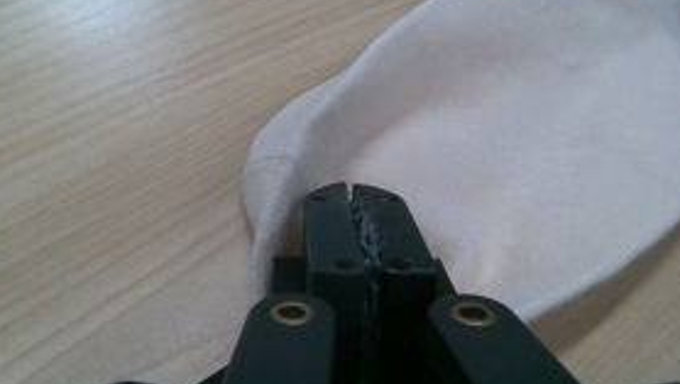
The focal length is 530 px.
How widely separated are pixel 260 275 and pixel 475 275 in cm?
4.2

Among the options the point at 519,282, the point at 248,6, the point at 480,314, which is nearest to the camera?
the point at 480,314

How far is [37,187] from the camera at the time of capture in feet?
0.37

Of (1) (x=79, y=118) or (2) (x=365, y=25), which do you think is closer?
(1) (x=79, y=118)

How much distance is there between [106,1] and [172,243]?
3.30 inches

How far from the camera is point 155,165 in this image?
121mm

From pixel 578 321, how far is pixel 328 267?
2.60 inches

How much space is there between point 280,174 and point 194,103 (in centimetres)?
4.4

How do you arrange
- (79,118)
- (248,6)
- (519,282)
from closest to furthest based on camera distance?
(519,282) → (79,118) → (248,6)

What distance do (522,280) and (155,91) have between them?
9.7 centimetres

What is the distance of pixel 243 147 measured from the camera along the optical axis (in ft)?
0.42

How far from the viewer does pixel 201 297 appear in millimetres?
105

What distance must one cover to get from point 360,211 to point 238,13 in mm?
88

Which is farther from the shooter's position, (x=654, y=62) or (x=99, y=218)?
(x=654, y=62)

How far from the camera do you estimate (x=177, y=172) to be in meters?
0.12

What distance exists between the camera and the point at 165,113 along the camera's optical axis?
0.13 meters

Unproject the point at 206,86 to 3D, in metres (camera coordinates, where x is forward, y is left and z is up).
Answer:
(0.138, 0.035, 0.027)

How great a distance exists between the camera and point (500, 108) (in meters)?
0.14

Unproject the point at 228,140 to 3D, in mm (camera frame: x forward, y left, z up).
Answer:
(129, 27, 13)

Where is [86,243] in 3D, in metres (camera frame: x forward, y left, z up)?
(0.108, 0.054, -0.011)

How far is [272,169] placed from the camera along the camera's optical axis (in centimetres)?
10.6

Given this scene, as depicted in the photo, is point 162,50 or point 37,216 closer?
point 37,216

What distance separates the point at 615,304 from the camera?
4.72 inches
